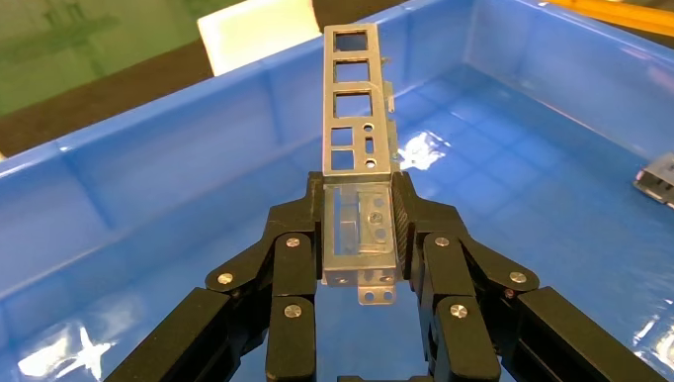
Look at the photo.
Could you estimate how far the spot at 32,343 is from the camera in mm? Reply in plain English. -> That's 227 millimetres.
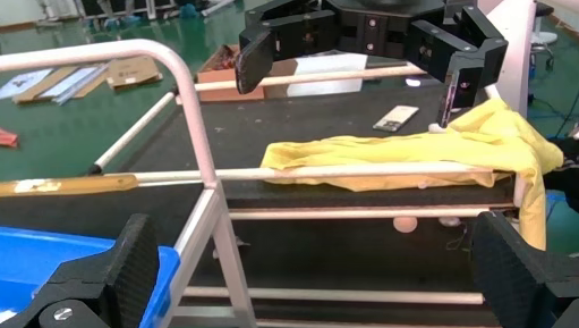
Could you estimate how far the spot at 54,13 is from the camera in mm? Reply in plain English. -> That's 6408 millimetres.
